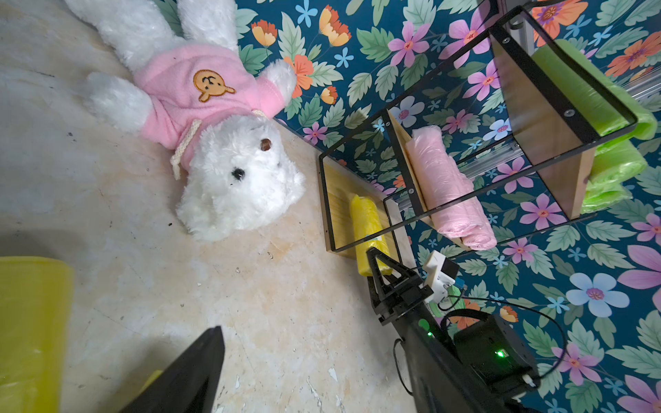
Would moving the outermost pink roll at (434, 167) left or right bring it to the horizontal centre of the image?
left
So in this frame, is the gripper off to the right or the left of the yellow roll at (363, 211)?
left
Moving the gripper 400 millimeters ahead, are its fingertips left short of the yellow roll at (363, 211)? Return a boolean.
false
